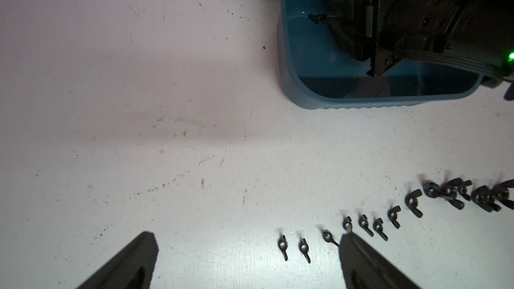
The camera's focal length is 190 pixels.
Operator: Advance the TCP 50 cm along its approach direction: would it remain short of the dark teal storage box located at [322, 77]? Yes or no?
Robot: no
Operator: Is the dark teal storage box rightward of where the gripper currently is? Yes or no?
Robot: yes
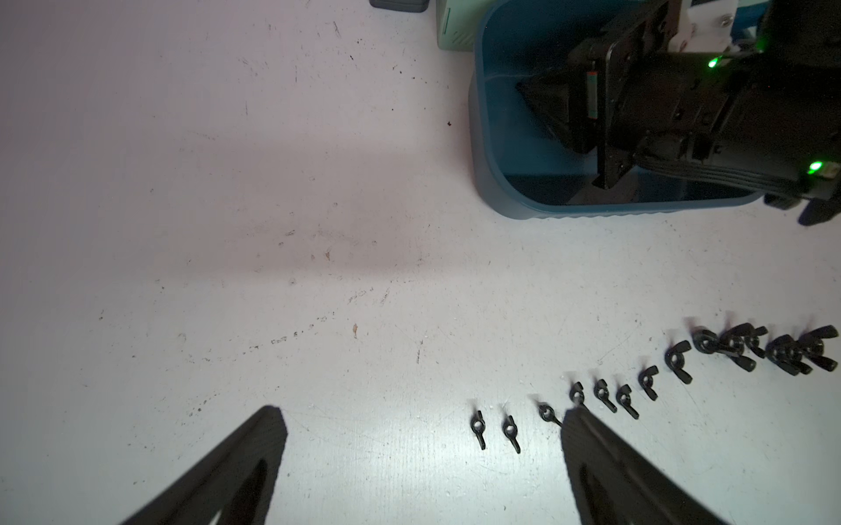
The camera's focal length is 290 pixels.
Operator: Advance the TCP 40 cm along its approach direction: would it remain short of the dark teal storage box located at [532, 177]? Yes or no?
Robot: no
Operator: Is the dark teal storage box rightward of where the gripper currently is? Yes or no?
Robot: yes
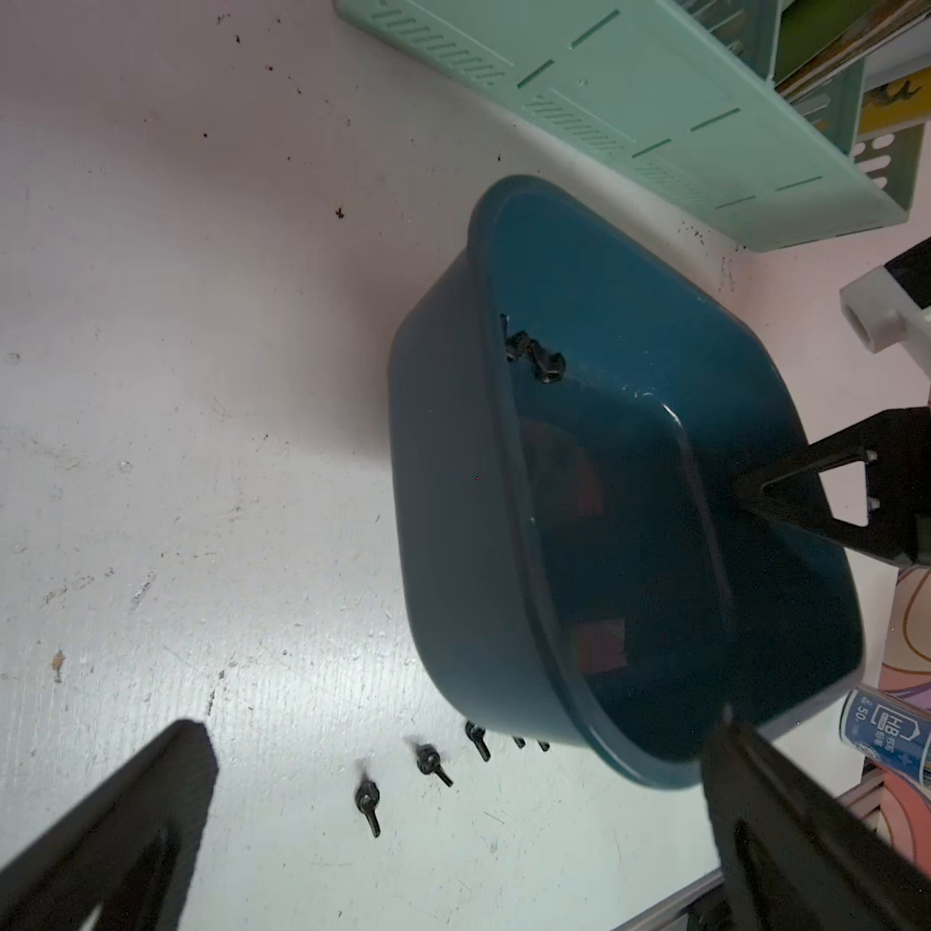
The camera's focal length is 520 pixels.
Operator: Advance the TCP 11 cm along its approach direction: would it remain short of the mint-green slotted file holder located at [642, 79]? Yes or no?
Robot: yes
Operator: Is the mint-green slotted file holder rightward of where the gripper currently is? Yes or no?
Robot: yes
